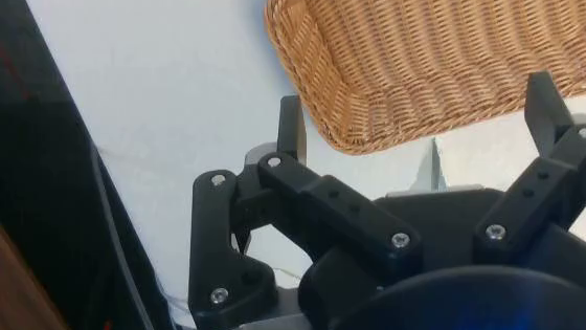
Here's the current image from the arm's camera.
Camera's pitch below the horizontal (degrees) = 45°
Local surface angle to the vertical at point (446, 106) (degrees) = 29°
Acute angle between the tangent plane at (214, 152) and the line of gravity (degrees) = 90°
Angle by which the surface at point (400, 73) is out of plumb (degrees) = 90°
